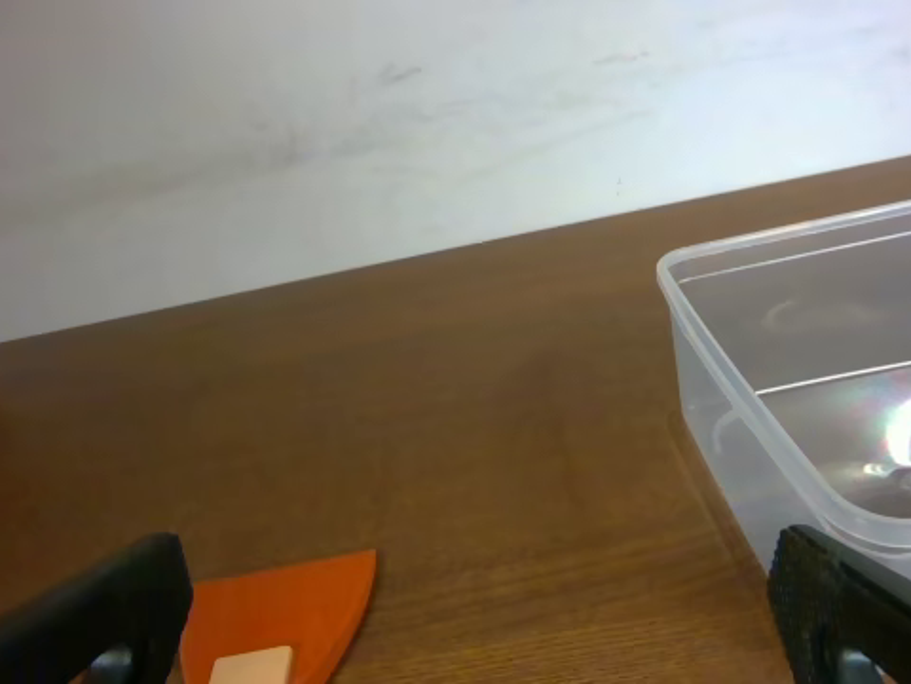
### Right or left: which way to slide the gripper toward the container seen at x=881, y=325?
right

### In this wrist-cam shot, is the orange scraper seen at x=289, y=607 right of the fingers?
no

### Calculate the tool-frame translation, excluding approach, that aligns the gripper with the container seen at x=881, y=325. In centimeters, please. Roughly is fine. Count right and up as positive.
22, -7

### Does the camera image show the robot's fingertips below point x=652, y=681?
no

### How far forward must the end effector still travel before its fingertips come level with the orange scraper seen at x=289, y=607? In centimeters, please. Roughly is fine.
13

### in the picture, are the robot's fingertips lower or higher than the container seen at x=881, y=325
lower

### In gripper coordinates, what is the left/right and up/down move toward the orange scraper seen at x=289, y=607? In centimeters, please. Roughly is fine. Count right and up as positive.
-9, -16

